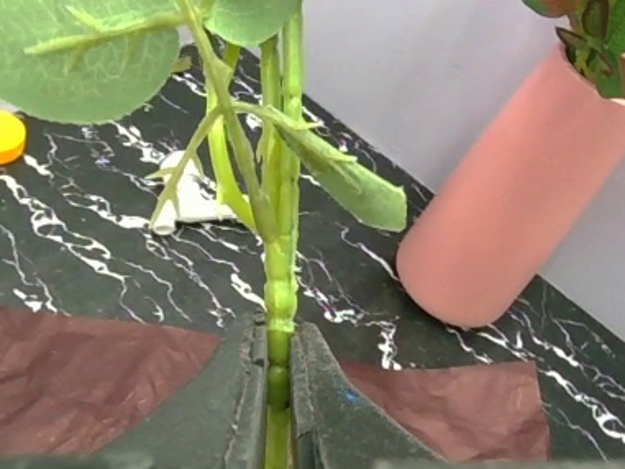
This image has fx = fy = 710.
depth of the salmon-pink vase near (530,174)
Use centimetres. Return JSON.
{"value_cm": 57.2}

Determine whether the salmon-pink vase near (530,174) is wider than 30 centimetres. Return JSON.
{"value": false}

